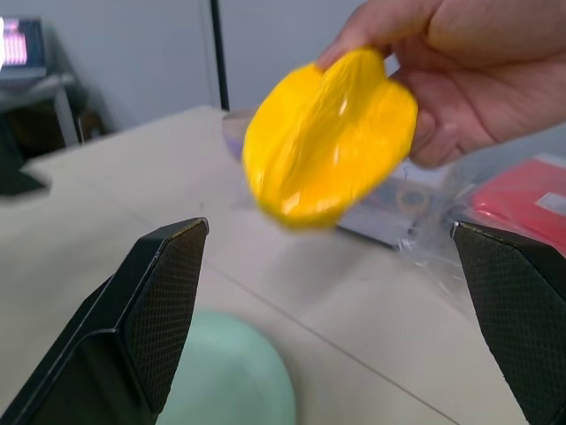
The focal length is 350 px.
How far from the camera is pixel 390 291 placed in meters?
0.379

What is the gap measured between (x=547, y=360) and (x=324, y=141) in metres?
0.097

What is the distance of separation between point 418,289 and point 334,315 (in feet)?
0.333

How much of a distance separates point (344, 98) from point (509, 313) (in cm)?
9.6

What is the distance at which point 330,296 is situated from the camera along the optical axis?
0.376 m

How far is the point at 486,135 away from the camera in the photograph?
163 millimetres

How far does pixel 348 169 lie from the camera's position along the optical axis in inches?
5.41

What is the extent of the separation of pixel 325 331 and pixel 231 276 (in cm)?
12.4

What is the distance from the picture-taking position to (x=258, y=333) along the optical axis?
32.2 centimetres

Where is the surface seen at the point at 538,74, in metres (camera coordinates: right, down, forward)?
(0.108, -0.057, 0.144)

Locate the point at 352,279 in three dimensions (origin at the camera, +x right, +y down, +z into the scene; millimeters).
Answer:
(84, 76, 395)

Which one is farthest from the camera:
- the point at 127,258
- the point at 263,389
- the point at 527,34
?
the point at 263,389

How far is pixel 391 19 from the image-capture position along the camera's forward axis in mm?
144

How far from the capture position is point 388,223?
41.1 cm

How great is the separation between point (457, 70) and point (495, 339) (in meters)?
0.131

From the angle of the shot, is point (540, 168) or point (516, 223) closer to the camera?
point (516, 223)

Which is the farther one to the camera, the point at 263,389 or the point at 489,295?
the point at 263,389

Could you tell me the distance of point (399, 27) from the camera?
14.5cm

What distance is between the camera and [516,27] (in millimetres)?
126

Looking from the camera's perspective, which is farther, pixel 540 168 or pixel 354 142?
pixel 540 168

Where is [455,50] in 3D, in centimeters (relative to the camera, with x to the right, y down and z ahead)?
(7.6, -6.9, 14.8)

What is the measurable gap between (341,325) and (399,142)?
242mm

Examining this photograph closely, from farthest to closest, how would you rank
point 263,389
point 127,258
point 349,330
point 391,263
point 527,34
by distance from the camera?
point 391,263
point 349,330
point 263,389
point 527,34
point 127,258
